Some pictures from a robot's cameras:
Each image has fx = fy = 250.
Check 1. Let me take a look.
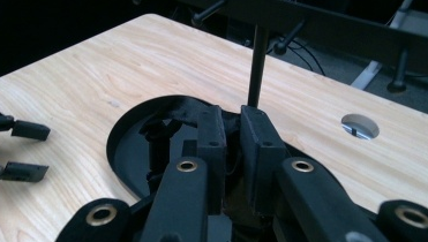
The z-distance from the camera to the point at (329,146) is 33.1cm.
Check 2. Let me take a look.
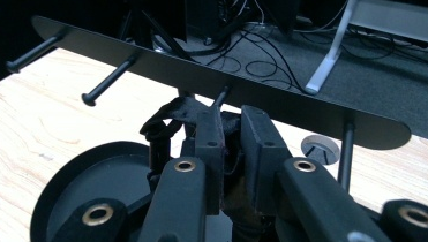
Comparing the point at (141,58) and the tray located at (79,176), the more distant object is the tray located at (79,176).
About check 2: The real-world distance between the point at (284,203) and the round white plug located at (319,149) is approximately 29.3cm.
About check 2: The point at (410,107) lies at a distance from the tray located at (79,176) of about 151.6cm.
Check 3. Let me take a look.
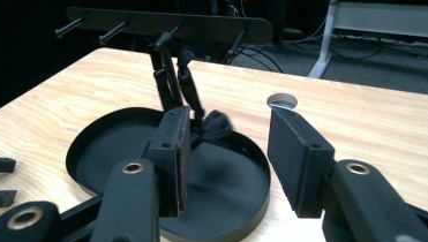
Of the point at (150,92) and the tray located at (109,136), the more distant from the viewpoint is the point at (150,92).
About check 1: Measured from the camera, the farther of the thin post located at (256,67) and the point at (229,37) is the point at (229,37).
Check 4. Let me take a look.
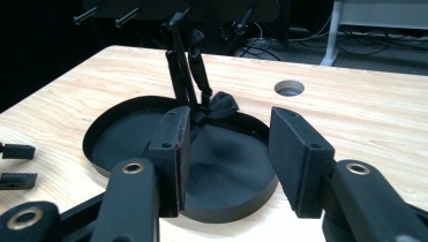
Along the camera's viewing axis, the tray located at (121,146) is 38.7cm out.
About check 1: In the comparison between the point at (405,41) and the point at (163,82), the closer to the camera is the point at (405,41).
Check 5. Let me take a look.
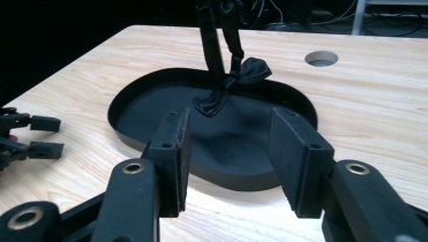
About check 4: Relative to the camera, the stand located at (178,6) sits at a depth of 26.3cm.
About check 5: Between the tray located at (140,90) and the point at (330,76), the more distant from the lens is the tray located at (140,90).
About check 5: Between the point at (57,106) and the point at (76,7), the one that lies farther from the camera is the point at (76,7).
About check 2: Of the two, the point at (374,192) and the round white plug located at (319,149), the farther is the round white plug located at (319,149).
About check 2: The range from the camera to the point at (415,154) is 32.3cm.
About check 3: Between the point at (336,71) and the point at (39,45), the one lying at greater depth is the point at (336,71).
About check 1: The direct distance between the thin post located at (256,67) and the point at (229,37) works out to 156.6cm.
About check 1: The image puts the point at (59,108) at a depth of 38.9cm.
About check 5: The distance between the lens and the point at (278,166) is 9.6cm.
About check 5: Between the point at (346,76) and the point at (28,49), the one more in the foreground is the point at (346,76).
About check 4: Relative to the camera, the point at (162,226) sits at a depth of 27.9cm.
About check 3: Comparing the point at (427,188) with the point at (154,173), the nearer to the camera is the point at (154,173).
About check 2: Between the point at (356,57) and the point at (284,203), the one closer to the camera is the point at (284,203).
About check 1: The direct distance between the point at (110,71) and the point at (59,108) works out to 11.4cm.
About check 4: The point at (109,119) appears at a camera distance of 42.1cm.
